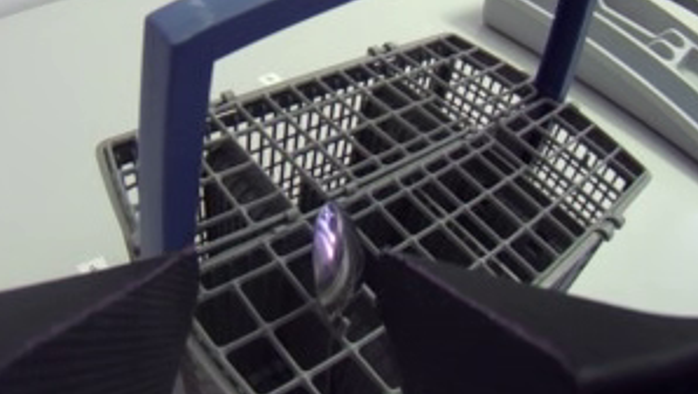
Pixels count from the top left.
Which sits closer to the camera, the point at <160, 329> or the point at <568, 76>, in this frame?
The point at <160, 329>

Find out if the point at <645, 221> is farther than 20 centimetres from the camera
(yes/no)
Yes

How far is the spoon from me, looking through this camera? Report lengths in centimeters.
Around 14.9 centimetres

